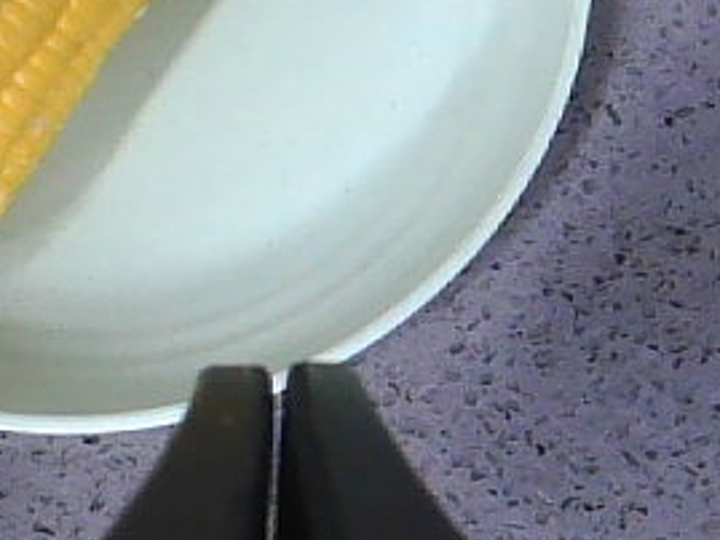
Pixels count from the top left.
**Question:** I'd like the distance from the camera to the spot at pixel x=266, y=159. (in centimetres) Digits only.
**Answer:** 27

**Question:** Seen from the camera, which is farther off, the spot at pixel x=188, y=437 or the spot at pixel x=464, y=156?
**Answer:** spot at pixel x=464, y=156

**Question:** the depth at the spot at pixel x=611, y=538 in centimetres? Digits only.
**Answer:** 26

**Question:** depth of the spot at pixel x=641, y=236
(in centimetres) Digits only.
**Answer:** 27

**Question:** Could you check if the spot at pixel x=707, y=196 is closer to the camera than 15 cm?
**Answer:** no

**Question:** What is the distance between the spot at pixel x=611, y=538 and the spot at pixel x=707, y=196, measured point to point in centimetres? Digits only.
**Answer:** 7

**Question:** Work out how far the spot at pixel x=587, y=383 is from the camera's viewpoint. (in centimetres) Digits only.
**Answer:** 27

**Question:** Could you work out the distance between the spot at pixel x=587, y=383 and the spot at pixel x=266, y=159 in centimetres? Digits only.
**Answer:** 8

